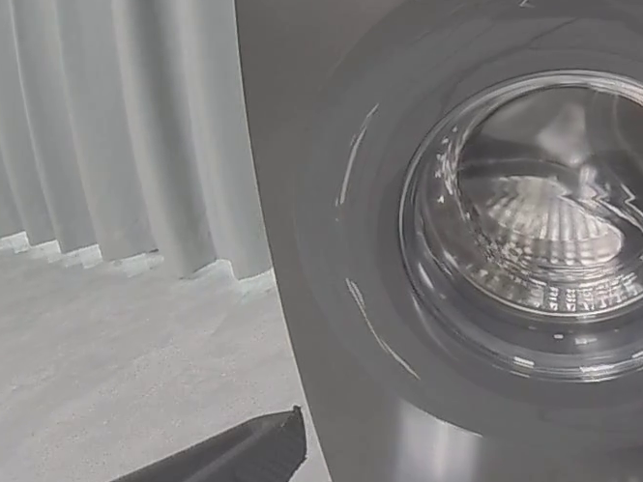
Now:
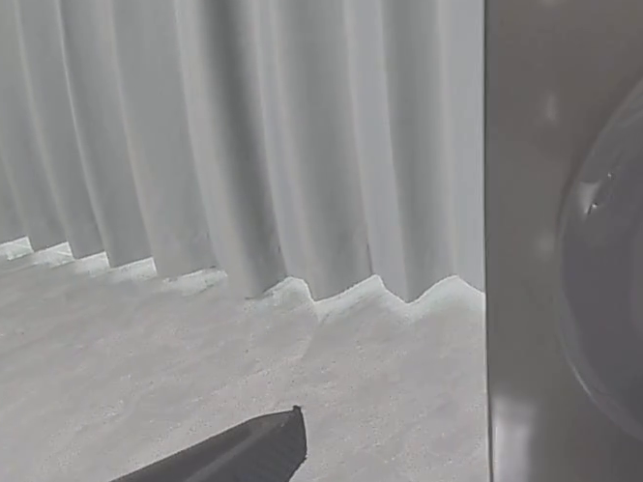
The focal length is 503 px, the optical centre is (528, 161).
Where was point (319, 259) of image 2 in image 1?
[240, 242]
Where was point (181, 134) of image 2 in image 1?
[119, 128]
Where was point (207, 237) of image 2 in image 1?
[146, 223]
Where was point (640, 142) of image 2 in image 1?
[345, 121]
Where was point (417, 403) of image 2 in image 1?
hidden
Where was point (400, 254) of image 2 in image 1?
hidden
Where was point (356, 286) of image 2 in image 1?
hidden
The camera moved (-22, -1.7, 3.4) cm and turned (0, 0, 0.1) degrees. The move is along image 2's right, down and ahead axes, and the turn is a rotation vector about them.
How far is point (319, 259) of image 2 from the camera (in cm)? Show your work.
Match in image 1: (240, 242)
Lens distortion: too large to triangulate
Depth: about 102.0 cm
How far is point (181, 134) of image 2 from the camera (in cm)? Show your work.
Match in image 1: (119, 128)
Lens distortion: too large to triangulate
Depth: about 96.3 cm
